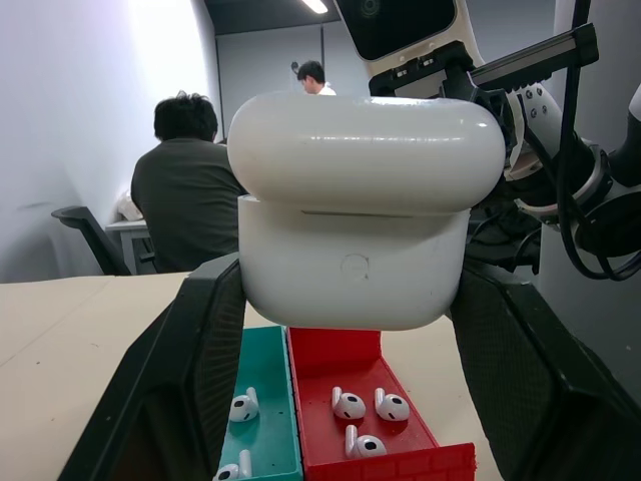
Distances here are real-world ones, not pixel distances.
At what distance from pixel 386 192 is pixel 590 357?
4.3 cm

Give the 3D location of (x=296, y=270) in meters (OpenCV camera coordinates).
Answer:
(-0.005, 0.006, 0.087)

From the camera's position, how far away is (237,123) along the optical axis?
0.076 m

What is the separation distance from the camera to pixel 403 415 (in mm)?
262

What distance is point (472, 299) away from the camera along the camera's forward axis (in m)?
0.087

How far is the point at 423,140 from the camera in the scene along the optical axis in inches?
2.79

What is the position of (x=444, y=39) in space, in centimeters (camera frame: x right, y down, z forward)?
(5.1, -8.1, 15.6)

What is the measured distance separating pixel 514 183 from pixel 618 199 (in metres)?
0.078

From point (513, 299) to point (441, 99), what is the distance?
1.62 inches

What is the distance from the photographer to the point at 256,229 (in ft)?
0.287

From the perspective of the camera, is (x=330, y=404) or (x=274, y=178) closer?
(x=274, y=178)

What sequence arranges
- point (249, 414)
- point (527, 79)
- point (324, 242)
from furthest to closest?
point (249, 414), point (527, 79), point (324, 242)

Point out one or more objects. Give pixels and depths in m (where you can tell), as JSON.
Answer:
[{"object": "red tray", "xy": [345, 360]}, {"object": "white case", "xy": [360, 216], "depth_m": 0.084}, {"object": "teal tray", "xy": [267, 400], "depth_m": 0.290}]

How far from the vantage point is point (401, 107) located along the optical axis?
0.074 m

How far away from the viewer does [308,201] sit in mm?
78

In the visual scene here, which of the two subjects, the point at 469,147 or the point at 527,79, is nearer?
the point at 469,147

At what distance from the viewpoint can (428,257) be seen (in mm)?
84
